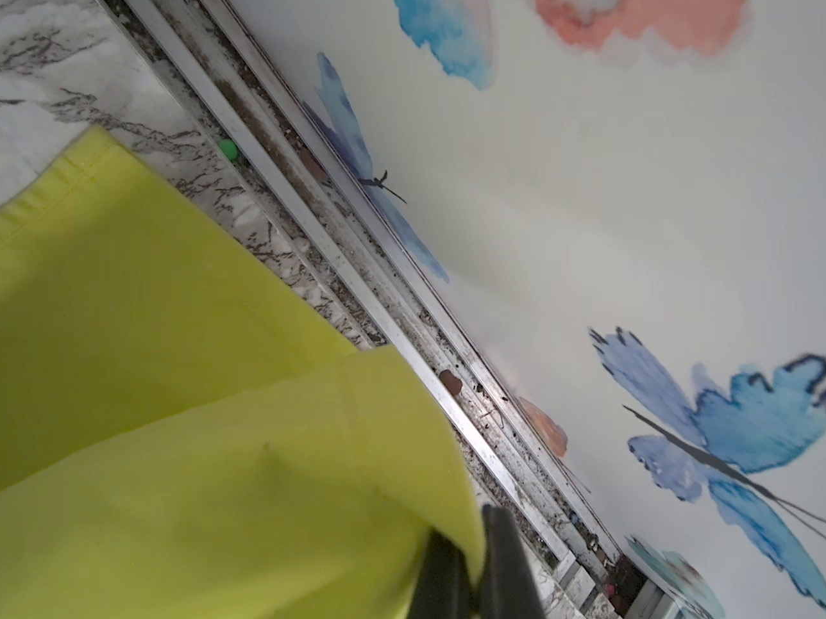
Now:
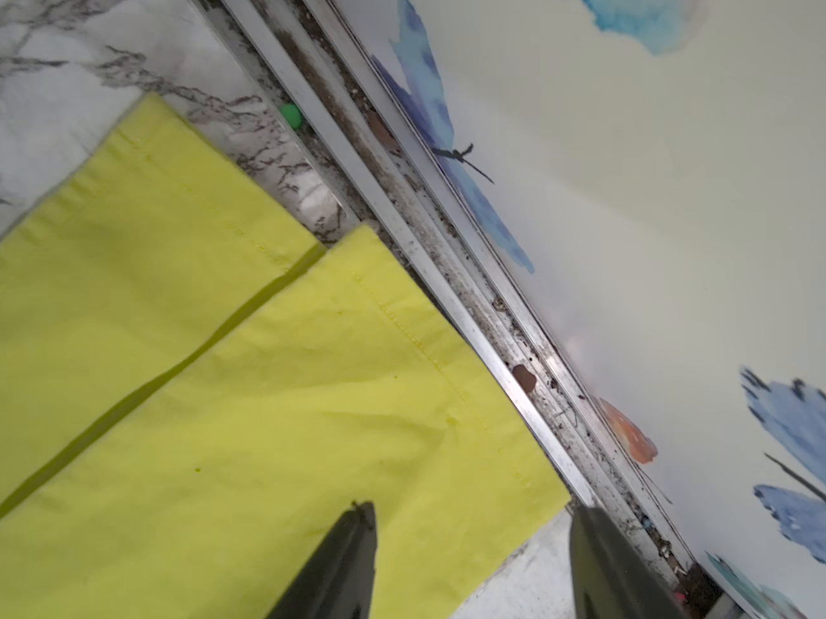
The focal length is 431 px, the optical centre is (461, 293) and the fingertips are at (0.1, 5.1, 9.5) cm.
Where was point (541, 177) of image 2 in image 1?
[437, 192]
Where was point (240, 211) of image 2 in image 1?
[175, 225]
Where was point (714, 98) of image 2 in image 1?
[516, 117]
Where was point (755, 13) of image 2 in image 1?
[520, 61]
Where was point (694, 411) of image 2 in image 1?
[576, 383]
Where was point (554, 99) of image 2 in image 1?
[432, 127]
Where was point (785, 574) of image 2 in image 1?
[670, 528]
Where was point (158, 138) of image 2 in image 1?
[101, 162]
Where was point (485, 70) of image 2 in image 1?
[385, 108]
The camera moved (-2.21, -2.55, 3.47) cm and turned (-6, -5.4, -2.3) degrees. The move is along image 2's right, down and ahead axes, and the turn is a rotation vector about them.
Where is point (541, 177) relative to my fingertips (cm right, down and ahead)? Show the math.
In image 1: (437, 192)
Lens distortion: small
Without the rotation = (437, 192) rotated by (6, 5.4, 2.3) degrees = (483, 143)
Parallax in x = 483 - 541 = -58 px
Pixels from centre = 483 - 461 = 22 px
Depth = (focal length * move right - pixels from centre * move ahead) / parallax = (431 * (-2.21) - 22 * 3.47) / (-58) = (-952.51 - 76.34) / (-58) = -1028.85 / (-58) = 17.7 cm
Right of the camera: about 3.3 cm
Down from the camera: about -4.5 cm
From the fingertips = (right, down, depth) - fingertips = (3.3, -4.5, 17.7) - (0.1, 5.1, 9.5) = (3.2, -9.6, 8.2) cm
Between the fingers? no
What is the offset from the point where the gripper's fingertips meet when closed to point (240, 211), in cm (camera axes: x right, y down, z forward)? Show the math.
In image 1: (175, 225)
Lens distortion: small
Without the rotation = (175, 225) rotated by (6, 5.4, 2.3) degrees = (228, 173)
Parallax in y = 173 - 211 = -38 px
Pixels from centre = 173 - 293 = -120 px
Depth = (focal length * move down - pixels from centre * move ahead) / parallax = (431 * (-2.55) - (-120) * 3.47) / (-38) = (-1099.05 - (-416.4)) / (-38) = -682.65 / (-38) = 18.0 cm
Right of the camera: about -9.2 cm
Down from the camera: about -3.2 cm
From the fingertips = (right, down, depth) - fingertips = (-9.2, -3.2, 18.0) - (0.1, 5.1, 9.5) = (-9.3, -8.3, 8.5) cm
Between the fingers? no
